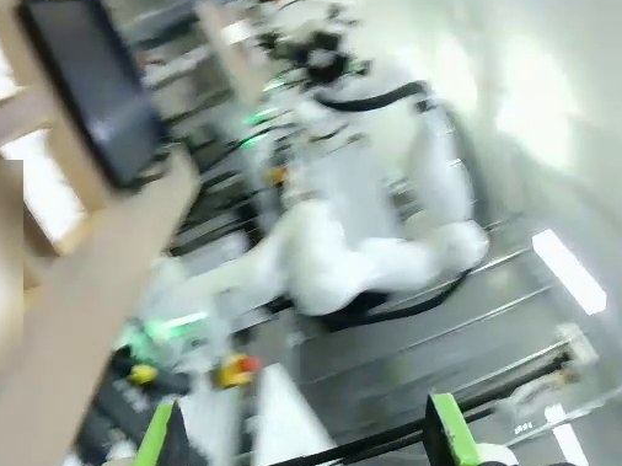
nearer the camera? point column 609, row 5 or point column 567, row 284 Point column 609, row 5
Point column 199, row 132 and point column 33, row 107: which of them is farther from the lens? Point column 199, row 132
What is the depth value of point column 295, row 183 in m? 2.70 meters
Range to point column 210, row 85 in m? 3.04 meters
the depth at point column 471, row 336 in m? 3.61 meters
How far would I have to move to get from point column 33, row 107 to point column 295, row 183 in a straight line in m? 2.23 meters
